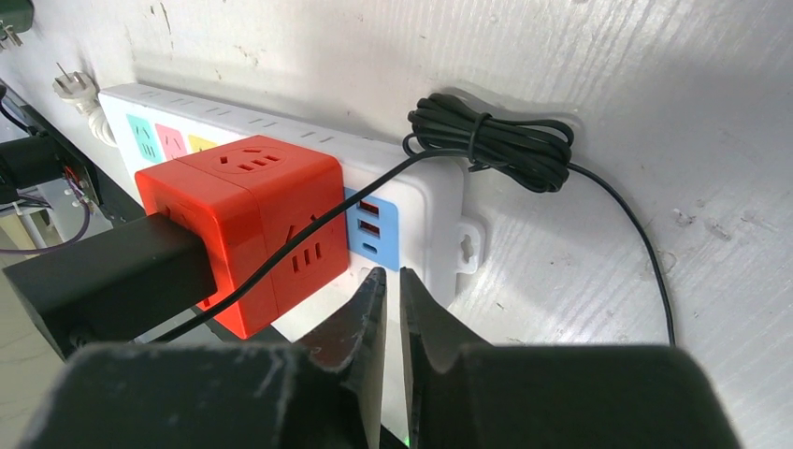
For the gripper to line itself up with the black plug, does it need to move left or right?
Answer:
Left.
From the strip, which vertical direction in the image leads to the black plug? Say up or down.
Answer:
Down.
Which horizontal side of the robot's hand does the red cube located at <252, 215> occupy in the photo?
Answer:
Left.
